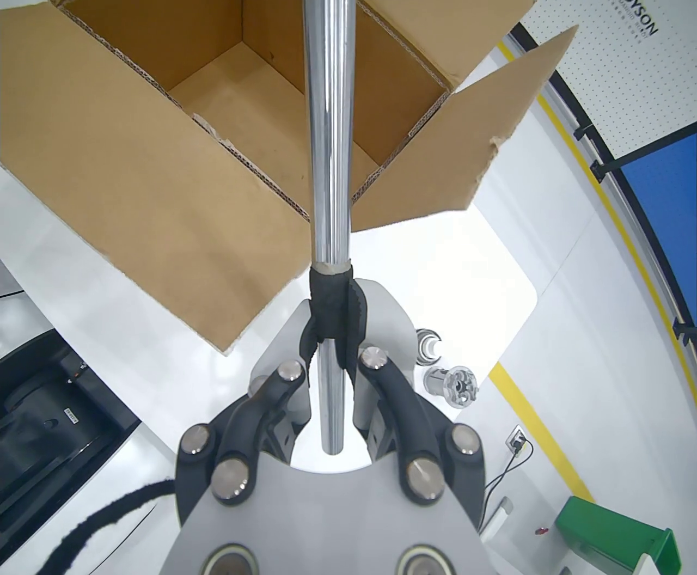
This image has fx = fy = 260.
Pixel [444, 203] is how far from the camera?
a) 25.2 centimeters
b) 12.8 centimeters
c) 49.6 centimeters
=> b
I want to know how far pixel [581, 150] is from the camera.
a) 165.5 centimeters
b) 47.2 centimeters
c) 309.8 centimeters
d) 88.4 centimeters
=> a
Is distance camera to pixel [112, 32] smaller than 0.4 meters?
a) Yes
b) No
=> a
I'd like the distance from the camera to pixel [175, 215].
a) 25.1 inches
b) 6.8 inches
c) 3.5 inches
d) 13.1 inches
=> b
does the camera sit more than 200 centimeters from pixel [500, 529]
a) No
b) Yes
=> a
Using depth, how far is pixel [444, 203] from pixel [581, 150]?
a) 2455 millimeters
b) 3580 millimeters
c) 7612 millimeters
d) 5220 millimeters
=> a
